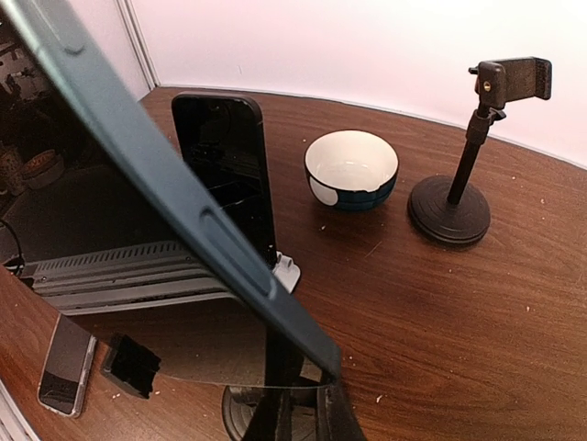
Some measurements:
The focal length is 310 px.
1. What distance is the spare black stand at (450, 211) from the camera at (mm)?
351 mm
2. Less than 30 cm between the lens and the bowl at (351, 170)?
no
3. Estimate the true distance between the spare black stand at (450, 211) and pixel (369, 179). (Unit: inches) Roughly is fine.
4 in
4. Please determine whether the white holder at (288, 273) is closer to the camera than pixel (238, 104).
no
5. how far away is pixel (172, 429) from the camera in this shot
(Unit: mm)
238 mm
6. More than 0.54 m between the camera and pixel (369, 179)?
no
